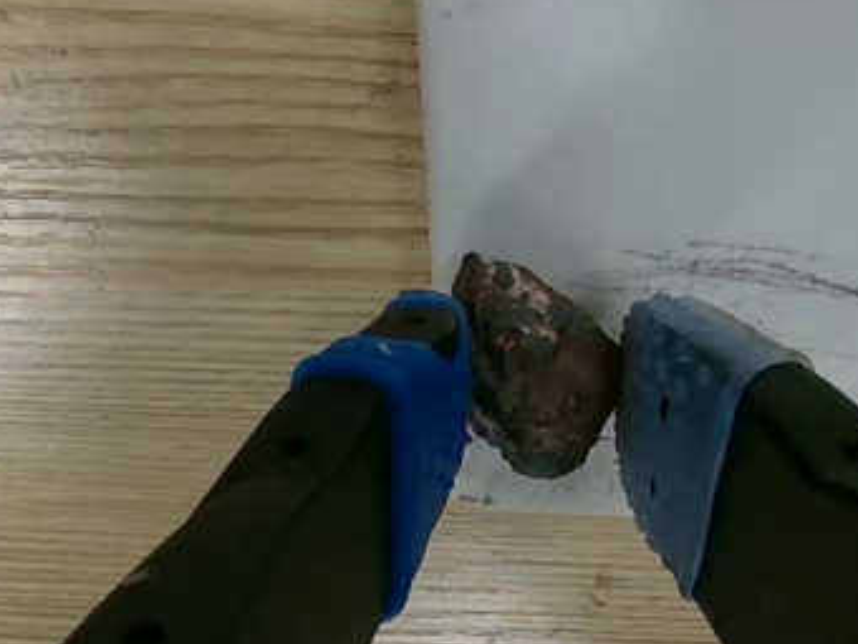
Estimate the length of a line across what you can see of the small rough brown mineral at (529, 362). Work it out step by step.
Real size ≈ 1.9 cm
Edges: (475, 371), (617, 349)
Size in the image = sqrt((617 - 475)^2 + (371 - 349)^2) = 144 px
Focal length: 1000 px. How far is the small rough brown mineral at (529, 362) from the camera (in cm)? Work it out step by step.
Distance from the camera = focal length * real size / size in the image = 1000 * 1.9 / 144 = 13.2 cm
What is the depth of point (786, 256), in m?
0.116
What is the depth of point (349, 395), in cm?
11.0
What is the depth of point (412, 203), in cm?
12.9
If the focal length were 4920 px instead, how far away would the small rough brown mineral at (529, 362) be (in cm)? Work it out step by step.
Distance from the camera = focal length * real size / size in the image = 4920 * 1.9 / 144 = 64.9 cm
